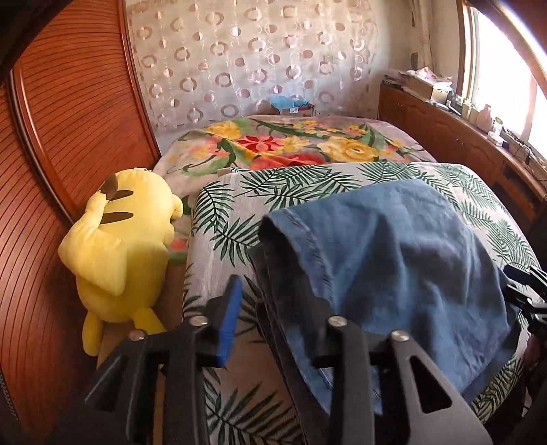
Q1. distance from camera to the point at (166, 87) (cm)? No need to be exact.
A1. 140 centimeters.

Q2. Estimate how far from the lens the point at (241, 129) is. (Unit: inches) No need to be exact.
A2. 43 inches.

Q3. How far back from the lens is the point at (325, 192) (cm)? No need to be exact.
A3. 30 centimeters.

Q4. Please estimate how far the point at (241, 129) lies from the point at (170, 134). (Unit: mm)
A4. 1084 millimeters.

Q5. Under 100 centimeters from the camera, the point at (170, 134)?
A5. No.

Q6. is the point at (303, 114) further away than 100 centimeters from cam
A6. Yes.

